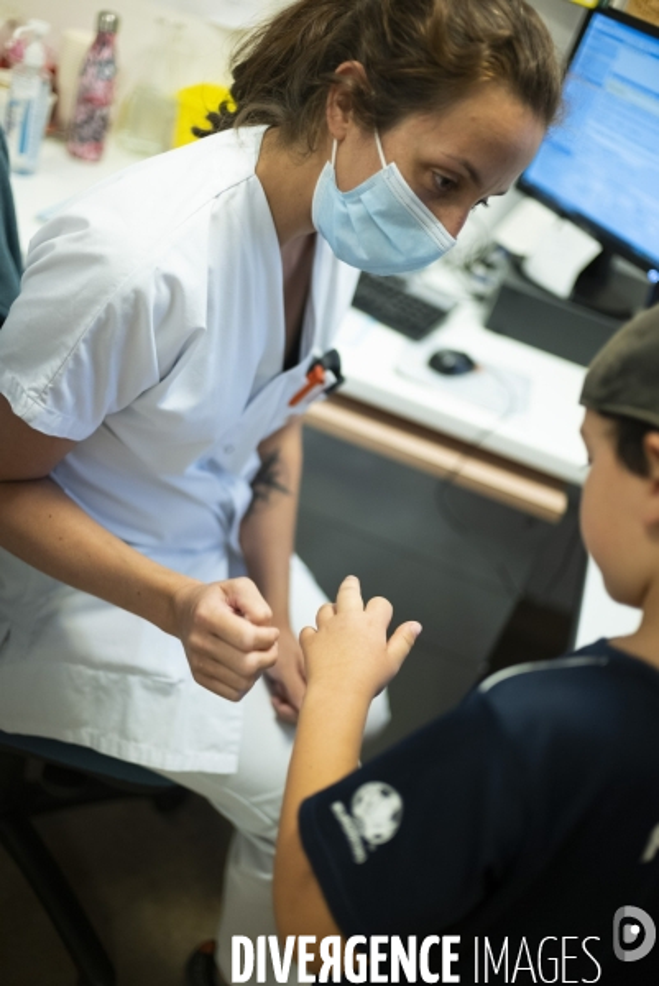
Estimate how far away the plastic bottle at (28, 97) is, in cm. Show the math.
Edge pixels: (35, 20), (23, 174)
Physical span ≈ 26.2 cm
Span in pixels = sqrt((35 - 23)^2 + (174 - 20)^2) = 154 px
Focal length ≈ 910 px
Distance = focal length * physical span / span in pixels = 910 * 26.2 / 154 = 154.8 cm
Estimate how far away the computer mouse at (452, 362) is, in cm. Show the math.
Edge pixels: (427, 363), (476, 363)
Physical span ≈ 8.1 cm
Span in pixels = 476 - 427 = 49 px
Distance = focal length * physical span / span in pixels = 910 * 8.1 / 49 = 150.4 cm
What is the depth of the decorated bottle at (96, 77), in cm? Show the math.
Edge pixels: (109, 11), (82, 159)
Physical span ≈ 27.4 cm
Span in pixels = sqrt((109 - 82)^2 + (159 - 11)^2) = 150 px
Distance = focal length * physical span / span in pixels = 910 * 27.4 / 150 = 166.2 cm
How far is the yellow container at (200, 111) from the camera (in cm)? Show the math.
Edge pixels: (193, 84), (193, 141)
Physical span ≈ 10.2 cm
Span in pixels = 141 - 84 = 57 px
Distance = focal length * physical span / span in pixels = 910 * 10.2 / 57 = 162.8 cm
